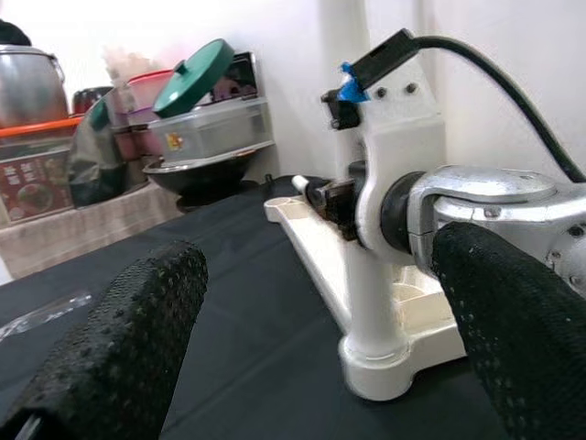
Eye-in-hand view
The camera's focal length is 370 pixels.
[request] What is the distance between the camera and the spot at pixel x=366, y=146? Reply in plain English.
[reply] Somewhere near 0.219 m.
[request] How far into the scene is the spot at pixel x=101, y=236, counting from the camera? Reply in plain English.
[reply] Depth: 1.164 m.
[request] For this image, determine the depth of the spot at pixel x=275, y=373. Reply in plain English.
[reply] Maybe 0.347 m.
[request] I need to know which is nearer the camera, the spot at pixel x=104, y=324 or the spot at pixel x=188, y=204. Reply in plain English.
[reply] Going with the spot at pixel x=104, y=324.
[request] Give me the depth of the spot at pixel x=104, y=196. Reply in plain English.
[reply] Depth: 1.175 m.
[request] how far away is the spot at pixel x=101, y=176 from the camera in this shot
Reply in plain English.
[reply] It's roughly 1.183 m from the lens.
[request] Give the 3D distance separating the spot at pixel x=101, y=236 and the spot at pixel x=275, y=373. Reply in plain English.
[reply] Best guess: 1.012 m.
